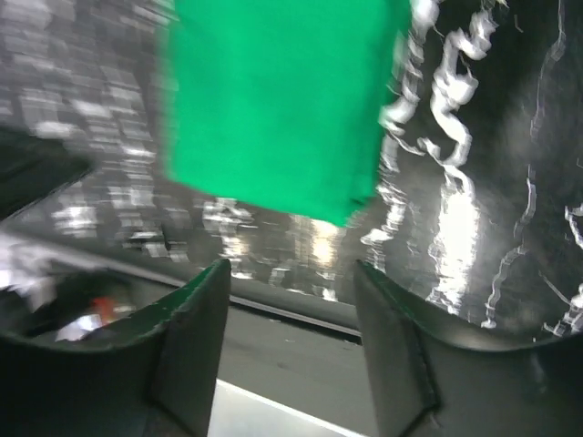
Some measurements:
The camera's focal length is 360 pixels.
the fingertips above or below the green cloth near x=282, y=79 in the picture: Below.
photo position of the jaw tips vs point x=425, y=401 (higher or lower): Higher.
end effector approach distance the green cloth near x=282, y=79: 0.167 m.
